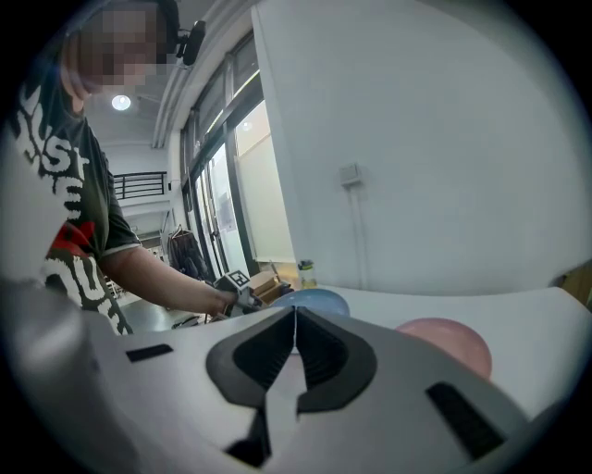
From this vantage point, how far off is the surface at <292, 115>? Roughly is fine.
It's about 0.62 metres away.
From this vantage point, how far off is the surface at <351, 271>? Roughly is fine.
It's about 0.62 metres away.
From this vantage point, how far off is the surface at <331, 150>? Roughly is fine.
It's about 0.56 metres away.
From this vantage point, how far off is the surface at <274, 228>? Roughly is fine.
It's about 1.32 metres away.
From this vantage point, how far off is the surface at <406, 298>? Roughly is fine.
It's about 0.42 metres away.
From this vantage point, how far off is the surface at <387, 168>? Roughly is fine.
It's about 0.45 metres away.
